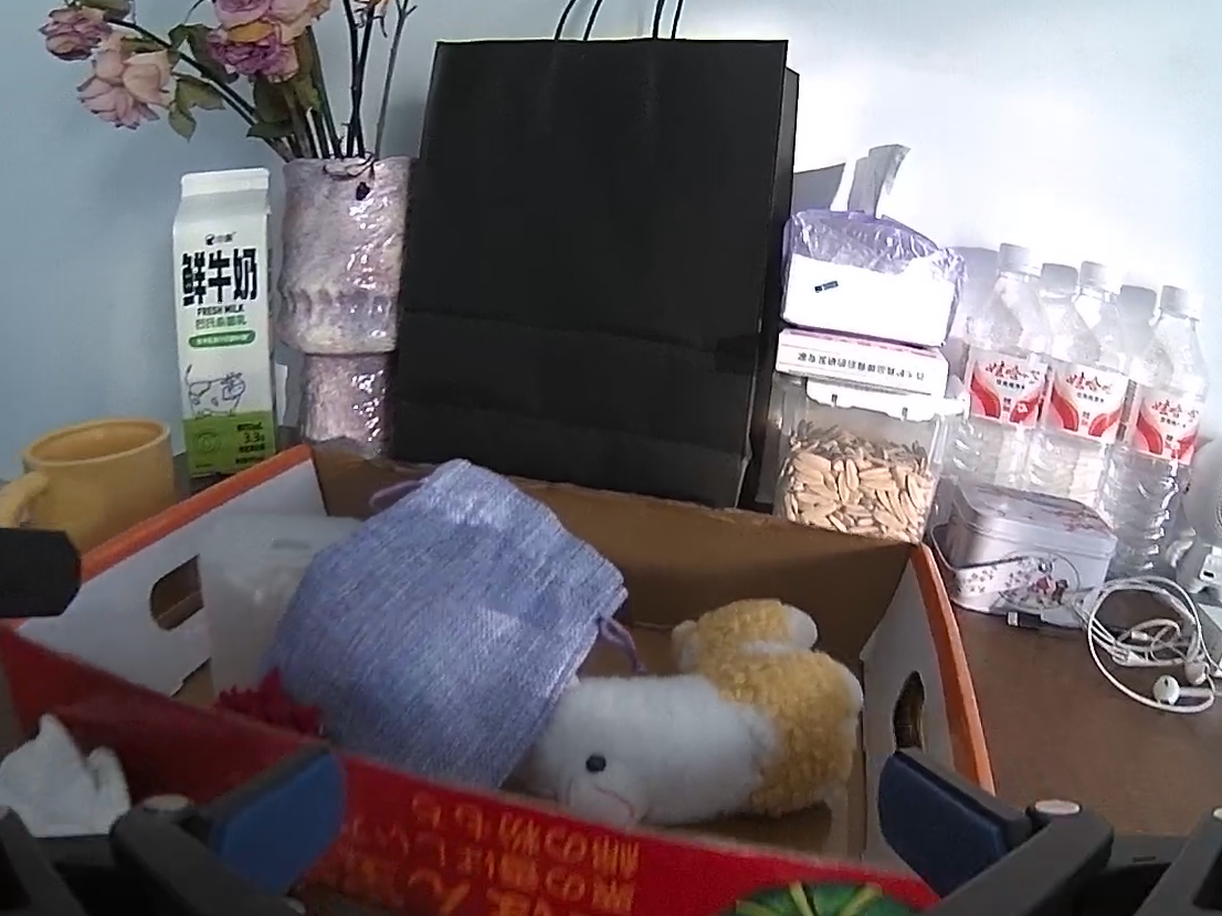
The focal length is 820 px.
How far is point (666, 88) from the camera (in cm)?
45.3
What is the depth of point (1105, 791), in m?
0.313
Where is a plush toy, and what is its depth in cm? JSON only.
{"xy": [756, 723], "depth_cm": 26.6}
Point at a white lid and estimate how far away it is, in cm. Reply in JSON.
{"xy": [1020, 518], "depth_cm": 46.3}
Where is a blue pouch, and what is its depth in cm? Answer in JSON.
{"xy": [436, 633], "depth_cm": 27.5}
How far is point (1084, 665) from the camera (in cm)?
42.1
